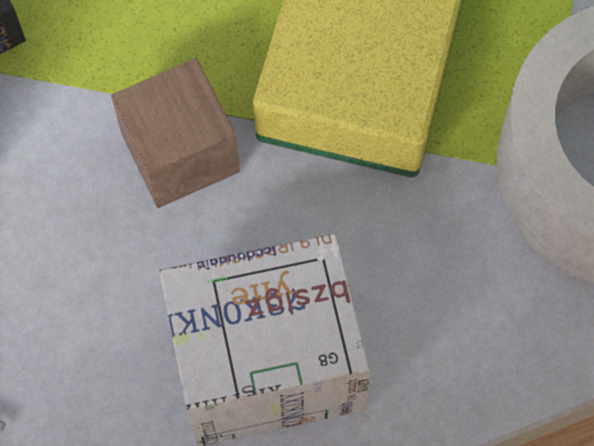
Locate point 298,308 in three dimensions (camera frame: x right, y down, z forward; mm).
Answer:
(1, 32, 549)

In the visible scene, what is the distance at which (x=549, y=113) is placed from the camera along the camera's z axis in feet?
1.939

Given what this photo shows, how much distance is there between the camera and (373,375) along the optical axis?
1.975 ft

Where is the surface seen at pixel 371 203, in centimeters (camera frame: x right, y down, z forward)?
(3.2, -0.8, 63.0)

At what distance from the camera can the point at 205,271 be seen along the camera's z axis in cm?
55.5

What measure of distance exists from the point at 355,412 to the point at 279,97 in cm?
13.3

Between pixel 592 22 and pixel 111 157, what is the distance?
0.696ft

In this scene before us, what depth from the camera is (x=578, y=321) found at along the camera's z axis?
0.610 m

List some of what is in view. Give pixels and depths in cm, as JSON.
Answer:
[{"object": "box", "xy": [266, 339], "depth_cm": 54.5}]

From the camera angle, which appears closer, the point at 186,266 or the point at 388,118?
the point at 186,266

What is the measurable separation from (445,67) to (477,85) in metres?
0.016

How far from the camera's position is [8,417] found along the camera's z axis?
1.957 ft

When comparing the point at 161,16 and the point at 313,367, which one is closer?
the point at 313,367

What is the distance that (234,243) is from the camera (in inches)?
24.56

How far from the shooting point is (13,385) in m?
0.602

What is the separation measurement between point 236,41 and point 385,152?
0.306ft

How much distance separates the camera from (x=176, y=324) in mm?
547

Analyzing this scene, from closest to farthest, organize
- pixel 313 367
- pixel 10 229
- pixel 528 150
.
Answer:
pixel 313 367 < pixel 528 150 < pixel 10 229
